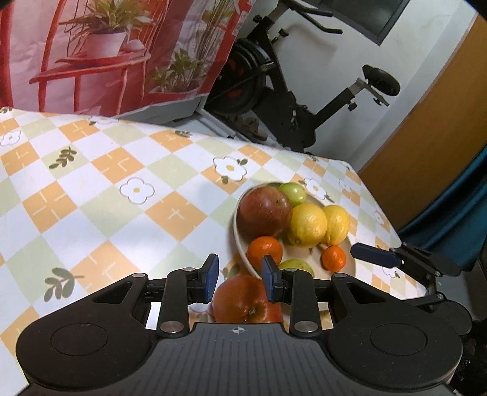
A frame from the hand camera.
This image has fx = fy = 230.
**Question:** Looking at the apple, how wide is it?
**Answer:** 67 millimetres

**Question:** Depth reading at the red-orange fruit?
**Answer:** 169 millimetres

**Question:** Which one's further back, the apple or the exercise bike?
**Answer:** the exercise bike

